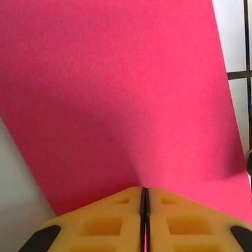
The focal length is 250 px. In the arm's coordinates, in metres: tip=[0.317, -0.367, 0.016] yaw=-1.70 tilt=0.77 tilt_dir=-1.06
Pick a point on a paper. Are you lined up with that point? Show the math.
Paper: at (98, 75)
Where the gripper would land if lowered vertically: (135, 193)
Error right in the picture ≈ -0.017 m
Error up in the picture ≈ 0.045 m
Picture right, in the arm's axes = (cos(yaw), sin(yaw)) = (cos(-1.70), sin(-1.70)) = (-0.129, -0.992)
Picture up, in the arm's axes = (-sin(yaw), cos(yaw)) = (0.992, -0.129)
Move = error right × picture right + error up × picture up = -0.017 × (-0.129, -0.992) + 0.045 × (0.992, -0.129) = (0.047, 0.011) m
Goal = tip + move = (0.317, -0.367) + (0.047, 0.011) = (0.364, -0.356) m
Distance to move = √(0.047² + 0.011²) = 0.048 m
Lined up (within 0.02 m)? 0.048 ≥ 0.02, so no
